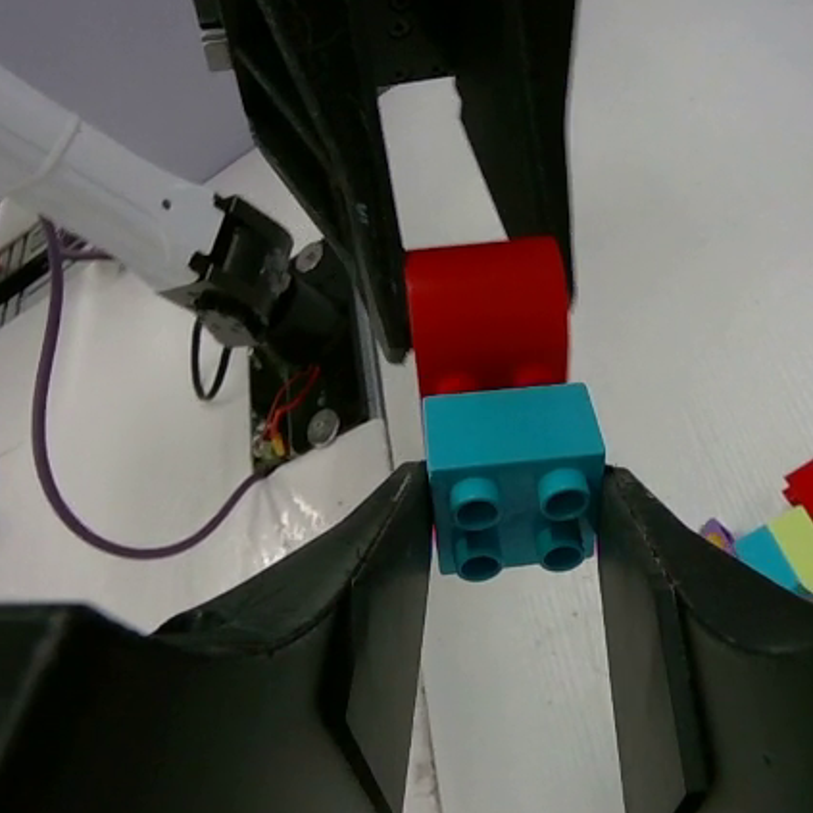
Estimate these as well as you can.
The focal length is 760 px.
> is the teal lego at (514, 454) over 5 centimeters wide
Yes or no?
no
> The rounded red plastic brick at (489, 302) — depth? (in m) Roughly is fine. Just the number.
0.15
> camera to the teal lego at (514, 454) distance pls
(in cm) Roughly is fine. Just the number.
13
